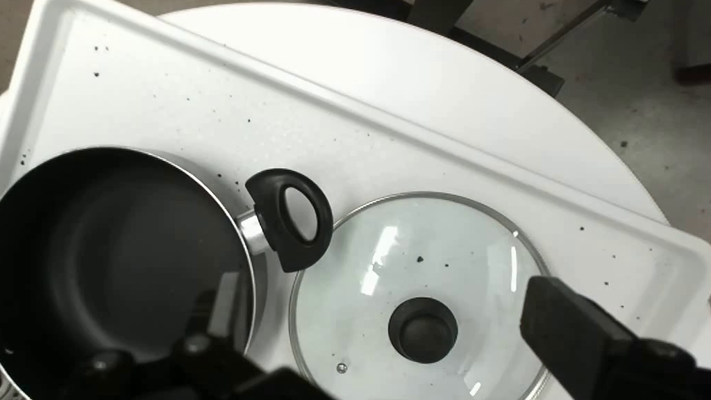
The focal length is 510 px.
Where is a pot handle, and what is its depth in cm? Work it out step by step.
Position in the image: (300, 252)
Edges: (276, 168), (313, 263)
Apparent size = sqrt((313 - 276)^2 + (263 - 168)^2) = 102 px
True size ≈ 7.8 cm
Depth = focal length * true size / apparent size = 510 * 7.8 / 102 = 39.0 cm
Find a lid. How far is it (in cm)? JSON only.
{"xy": [407, 302], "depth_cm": 46.4}
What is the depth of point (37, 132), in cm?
52.1
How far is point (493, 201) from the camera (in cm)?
47.3
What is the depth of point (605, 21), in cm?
112.0
